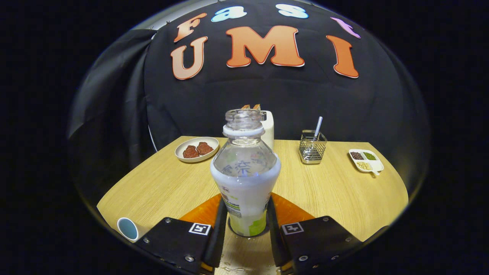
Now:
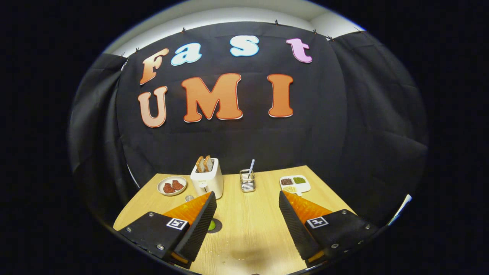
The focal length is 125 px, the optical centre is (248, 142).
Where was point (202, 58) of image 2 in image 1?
[248, 14]
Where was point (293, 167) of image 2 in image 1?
[356, 142]
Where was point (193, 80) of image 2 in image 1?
[240, 29]
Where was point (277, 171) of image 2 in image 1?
[340, 143]
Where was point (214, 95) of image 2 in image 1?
[268, 41]
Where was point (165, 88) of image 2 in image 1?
[205, 37]
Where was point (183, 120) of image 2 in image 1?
[226, 66]
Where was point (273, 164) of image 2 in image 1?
[335, 134]
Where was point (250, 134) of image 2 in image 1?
[313, 88]
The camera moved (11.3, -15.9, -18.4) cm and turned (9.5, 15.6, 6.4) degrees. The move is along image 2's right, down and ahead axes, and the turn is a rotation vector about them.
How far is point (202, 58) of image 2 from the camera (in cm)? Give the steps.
Match in image 1: (248, 14)
Lens distortion: too large to triangulate
Depth by eye ≈ 58.0 cm
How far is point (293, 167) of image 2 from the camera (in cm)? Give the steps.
Match in image 1: (356, 142)
Lens distortion: too large to triangulate
Depth by eye ≈ 81.7 cm
